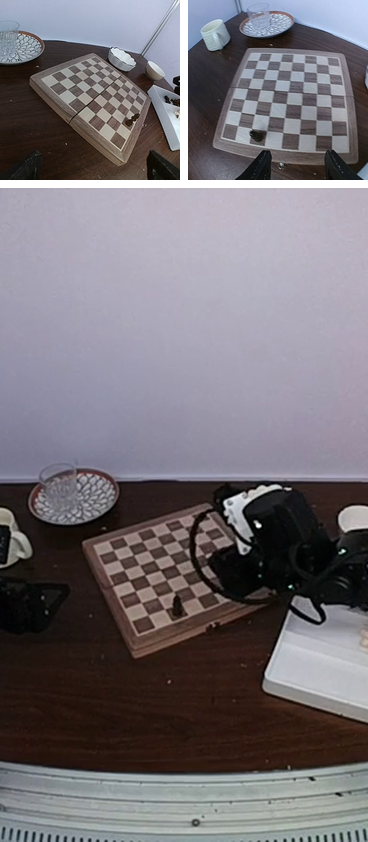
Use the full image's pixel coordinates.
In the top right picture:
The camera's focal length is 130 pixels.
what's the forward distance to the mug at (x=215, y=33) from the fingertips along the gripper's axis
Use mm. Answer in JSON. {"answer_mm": 310}
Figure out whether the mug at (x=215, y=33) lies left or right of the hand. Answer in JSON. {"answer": "left"}
